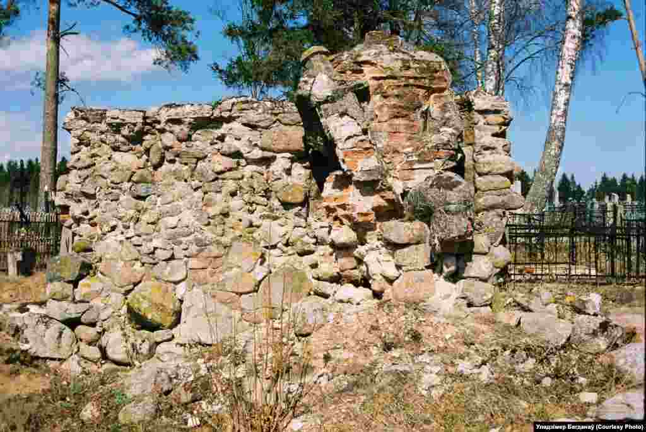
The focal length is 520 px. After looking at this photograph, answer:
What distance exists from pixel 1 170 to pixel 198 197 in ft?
128

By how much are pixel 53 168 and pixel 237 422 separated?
391 inches

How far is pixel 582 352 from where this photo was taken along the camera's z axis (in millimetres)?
4797

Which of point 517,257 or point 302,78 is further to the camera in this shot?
point 517,257

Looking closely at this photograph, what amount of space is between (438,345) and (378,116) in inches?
103

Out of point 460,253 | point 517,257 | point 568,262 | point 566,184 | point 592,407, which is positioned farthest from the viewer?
point 566,184

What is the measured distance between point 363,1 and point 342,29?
856 millimetres

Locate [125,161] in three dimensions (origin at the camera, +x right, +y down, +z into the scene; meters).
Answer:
(-2.42, -0.67, 6.37)

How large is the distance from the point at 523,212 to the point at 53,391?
995cm

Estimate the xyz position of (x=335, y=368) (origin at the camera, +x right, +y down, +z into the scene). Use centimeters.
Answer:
(12, 144, 491)

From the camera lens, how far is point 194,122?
6207 mm

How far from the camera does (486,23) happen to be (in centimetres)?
1383

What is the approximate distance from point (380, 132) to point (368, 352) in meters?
2.45

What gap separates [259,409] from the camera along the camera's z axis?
4410 mm

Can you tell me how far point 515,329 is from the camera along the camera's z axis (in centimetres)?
510

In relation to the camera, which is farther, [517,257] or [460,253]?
[517,257]

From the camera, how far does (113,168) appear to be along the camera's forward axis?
6.35 metres

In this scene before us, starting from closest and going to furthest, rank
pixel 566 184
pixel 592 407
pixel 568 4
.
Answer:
pixel 592 407 < pixel 568 4 < pixel 566 184

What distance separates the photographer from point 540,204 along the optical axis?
1184 centimetres

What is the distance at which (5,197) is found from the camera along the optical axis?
2784 centimetres

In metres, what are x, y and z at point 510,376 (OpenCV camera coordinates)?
(1.65, 1.41, 4.57)

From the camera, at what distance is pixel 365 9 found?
13297 mm

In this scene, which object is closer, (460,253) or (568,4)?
(460,253)
